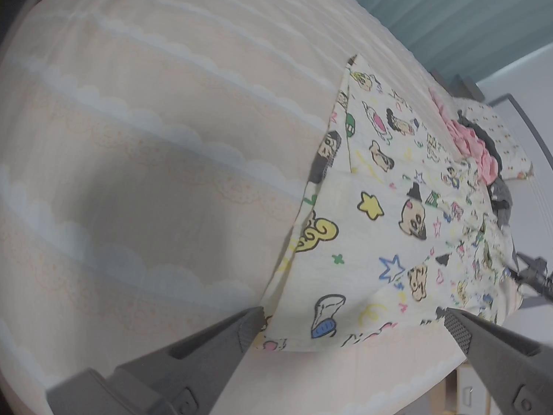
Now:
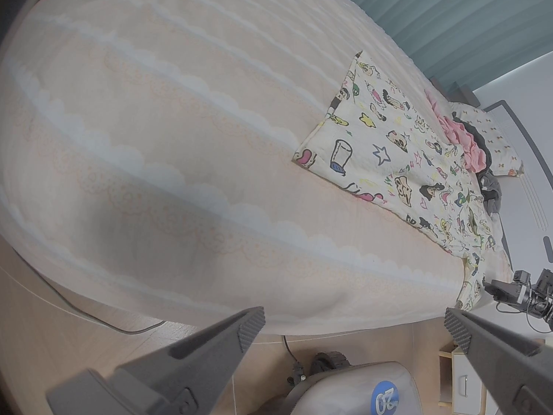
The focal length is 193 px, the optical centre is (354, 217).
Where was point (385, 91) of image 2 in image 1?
[389, 110]
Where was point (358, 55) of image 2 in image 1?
[352, 61]
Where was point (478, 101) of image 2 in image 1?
[482, 94]
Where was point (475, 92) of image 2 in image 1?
[478, 84]
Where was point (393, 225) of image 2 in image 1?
[404, 341]
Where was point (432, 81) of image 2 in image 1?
[433, 75]
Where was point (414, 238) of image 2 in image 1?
[428, 335]
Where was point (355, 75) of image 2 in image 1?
[348, 97]
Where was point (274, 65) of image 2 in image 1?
[205, 123]
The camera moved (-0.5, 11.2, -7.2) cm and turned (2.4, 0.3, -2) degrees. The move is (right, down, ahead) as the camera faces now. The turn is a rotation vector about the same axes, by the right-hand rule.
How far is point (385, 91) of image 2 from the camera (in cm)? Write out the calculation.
Same point in image 1: (389, 110)
Lens distortion: too large to triangulate
Estimated depth ≈ 35.7 cm
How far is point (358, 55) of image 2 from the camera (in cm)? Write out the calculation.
Same point in image 1: (352, 61)
Lens distortion: too large to triangulate
Estimated depth ≈ 34.2 cm
